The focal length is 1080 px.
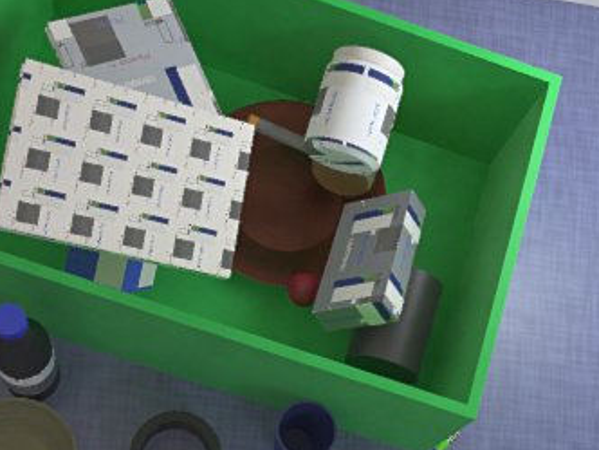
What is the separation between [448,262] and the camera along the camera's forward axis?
4.392 ft

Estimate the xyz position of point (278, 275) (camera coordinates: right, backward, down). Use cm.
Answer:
(-2.5, -128.3, 6.0)

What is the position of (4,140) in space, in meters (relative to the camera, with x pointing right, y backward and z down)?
(-0.350, -1.317, -0.099)

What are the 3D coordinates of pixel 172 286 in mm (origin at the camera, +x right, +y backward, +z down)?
(-150, -1279, 73)

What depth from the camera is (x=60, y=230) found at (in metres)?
1.05

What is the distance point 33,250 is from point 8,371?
0.22m

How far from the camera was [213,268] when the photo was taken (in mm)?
1109

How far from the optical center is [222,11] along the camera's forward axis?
126.8 cm

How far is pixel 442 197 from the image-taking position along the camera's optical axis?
4.494 ft

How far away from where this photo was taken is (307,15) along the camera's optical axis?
1.22 meters

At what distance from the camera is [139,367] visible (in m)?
1.24

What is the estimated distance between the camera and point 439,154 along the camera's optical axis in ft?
4.56

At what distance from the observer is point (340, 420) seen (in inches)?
47.52
